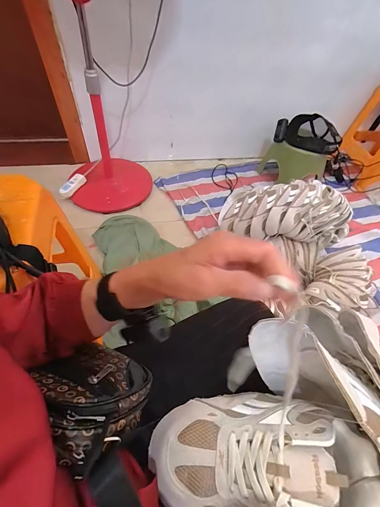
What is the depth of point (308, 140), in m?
1.162
